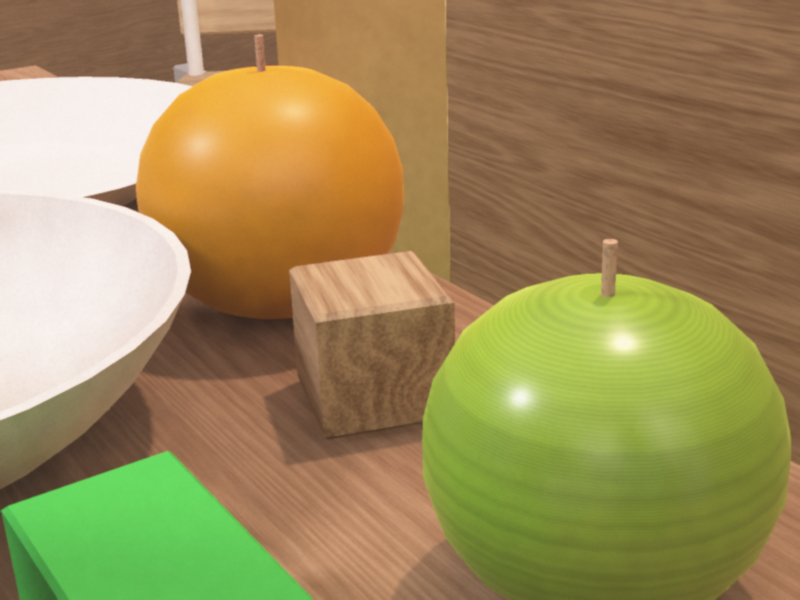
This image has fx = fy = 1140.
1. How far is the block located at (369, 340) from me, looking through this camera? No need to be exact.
About 11 inches.
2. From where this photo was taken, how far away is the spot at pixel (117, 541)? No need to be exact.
About 8 inches.
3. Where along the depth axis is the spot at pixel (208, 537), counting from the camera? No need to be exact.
About 8 inches.
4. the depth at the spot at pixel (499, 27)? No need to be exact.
About 33 inches.
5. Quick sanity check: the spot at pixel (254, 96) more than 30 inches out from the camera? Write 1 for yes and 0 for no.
0
